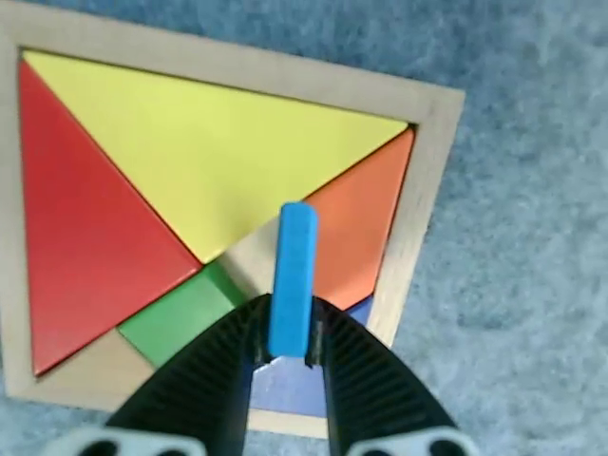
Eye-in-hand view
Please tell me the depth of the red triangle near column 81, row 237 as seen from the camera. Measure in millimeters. around 120 mm
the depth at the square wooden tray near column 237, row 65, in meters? around 0.106 m
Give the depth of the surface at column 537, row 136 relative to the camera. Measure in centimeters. around 12.3 cm
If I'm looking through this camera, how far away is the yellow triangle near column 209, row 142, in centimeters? around 11.2 cm
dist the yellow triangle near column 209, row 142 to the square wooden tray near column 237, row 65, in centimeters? around 2.1 cm
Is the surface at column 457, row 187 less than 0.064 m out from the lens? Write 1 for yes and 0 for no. 0
